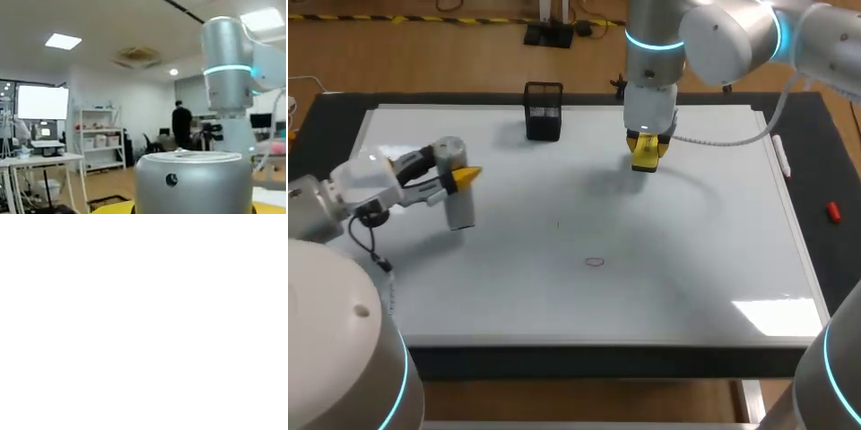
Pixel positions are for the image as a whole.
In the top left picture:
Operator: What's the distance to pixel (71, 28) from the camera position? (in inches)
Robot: ~131.7 inches
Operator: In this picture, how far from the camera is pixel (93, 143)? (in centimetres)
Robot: ~496.8 centimetres
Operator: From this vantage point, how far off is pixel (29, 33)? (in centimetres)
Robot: ~331.0 centimetres
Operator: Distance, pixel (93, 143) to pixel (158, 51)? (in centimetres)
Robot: ~258.0 centimetres
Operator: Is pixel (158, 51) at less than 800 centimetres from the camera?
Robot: Yes
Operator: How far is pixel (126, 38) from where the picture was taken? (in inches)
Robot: ~150.5 inches
